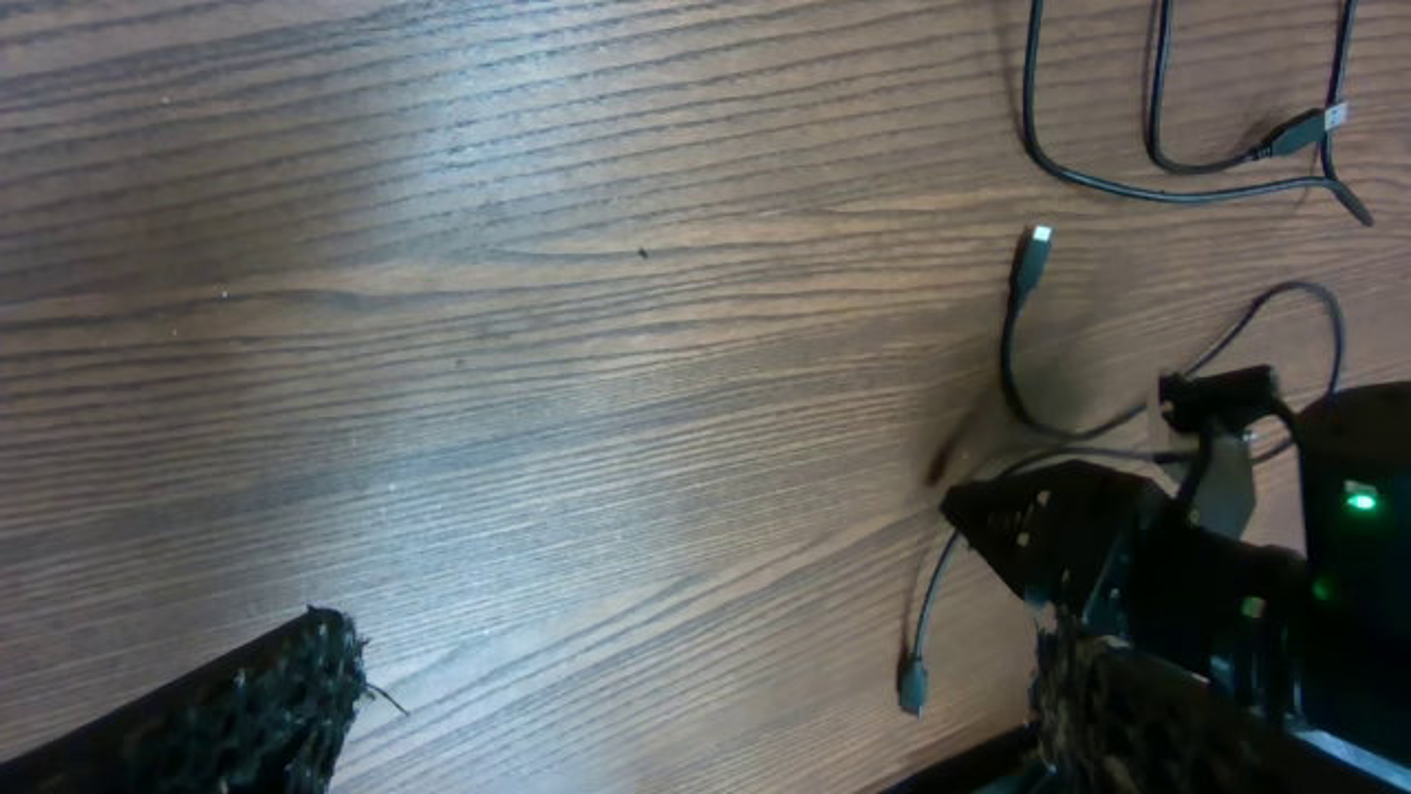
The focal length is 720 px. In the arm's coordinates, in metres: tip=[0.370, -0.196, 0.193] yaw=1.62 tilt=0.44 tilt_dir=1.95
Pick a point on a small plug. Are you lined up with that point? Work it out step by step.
Small plug: pixel (913, 684)
Spot straight below the gripper: (491, 332)
Gap right in the image ≈ 0.227 m
Gap up in the image ≈ -0.233 m
Image right, in the arm's axes = (cos(yaw), sin(yaw)) = (cos(1.62), sin(1.62)) = (-0.049, 0.999)
Image up, in the arm's axes = (-sin(yaw), cos(yaw)) = (-0.999, -0.049)
Move = gap right × image right + gap up × image up = 0.227 × (-0.049, 0.999) + (-0.233) × (-0.999, -0.049) = (0.222, 0.238) m
New position = tip + move = (0.370, -0.196) + (0.222, 0.238) = (0.592, 0.042) m
Length of the move = √(0.222² + 0.238²) = 0.325 m
Lined up (within 0.02 m)? 0.325 ≥ 0.02, so no
